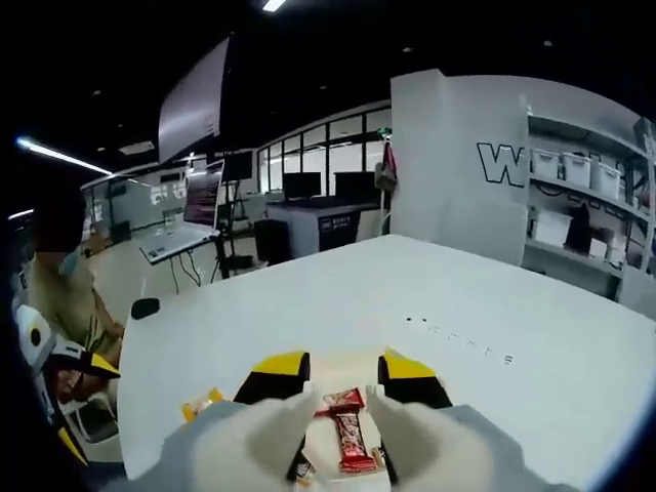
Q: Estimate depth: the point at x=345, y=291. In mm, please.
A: Approximately 554 mm.
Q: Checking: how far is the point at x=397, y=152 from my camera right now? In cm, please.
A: Close to 239.8 cm.
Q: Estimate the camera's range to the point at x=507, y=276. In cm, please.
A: 60.4 cm.
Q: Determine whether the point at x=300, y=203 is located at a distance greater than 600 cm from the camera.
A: No
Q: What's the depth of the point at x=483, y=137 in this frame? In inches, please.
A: 69.5 in, roughly.
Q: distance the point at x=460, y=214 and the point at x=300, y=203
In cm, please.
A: About 209.5 cm.
